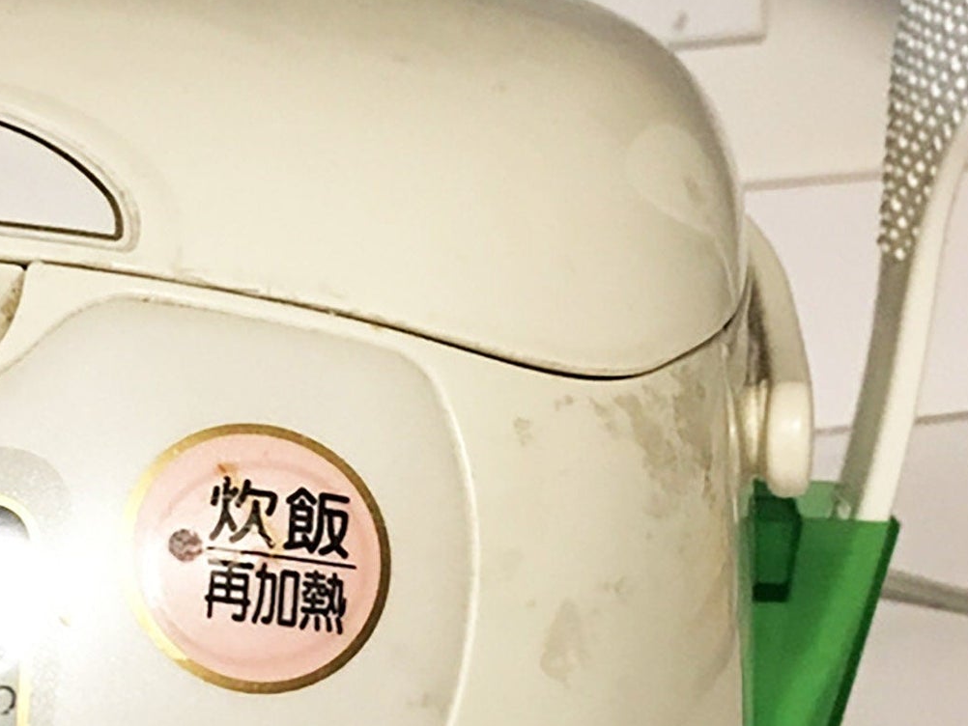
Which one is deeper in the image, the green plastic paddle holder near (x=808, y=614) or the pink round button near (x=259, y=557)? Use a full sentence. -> In this photo, of the pink round button near (x=259, y=557) and the green plastic paddle holder near (x=808, y=614), the more distant one is the green plastic paddle holder.
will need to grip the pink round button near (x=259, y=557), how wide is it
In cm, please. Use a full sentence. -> The physical width of the pink round button near (x=259, y=557) comes out to 3.5 cm.
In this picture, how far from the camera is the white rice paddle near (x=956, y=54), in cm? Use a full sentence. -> From where the picture was taken, the white rice paddle near (x=956, y=54) is about 44.4 cm away.
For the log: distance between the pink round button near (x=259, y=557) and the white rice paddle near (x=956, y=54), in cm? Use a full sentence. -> Measured in 3D, the distance from the pink round button near (x=259, y=557) to the white rice paddle near (x=956, y=54) is 15.9 cm.
